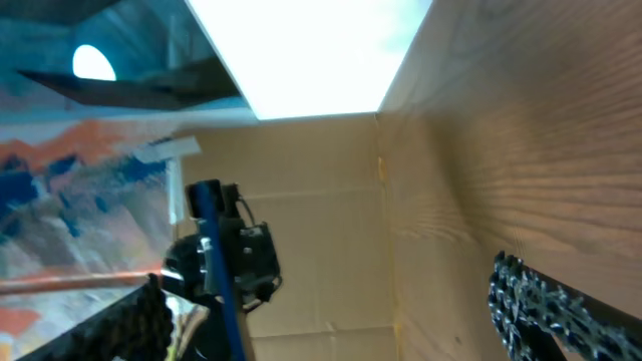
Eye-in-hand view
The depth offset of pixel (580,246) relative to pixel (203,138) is -704 mm.
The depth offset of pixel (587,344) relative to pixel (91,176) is -860 mm.
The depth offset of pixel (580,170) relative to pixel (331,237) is -679 mm.
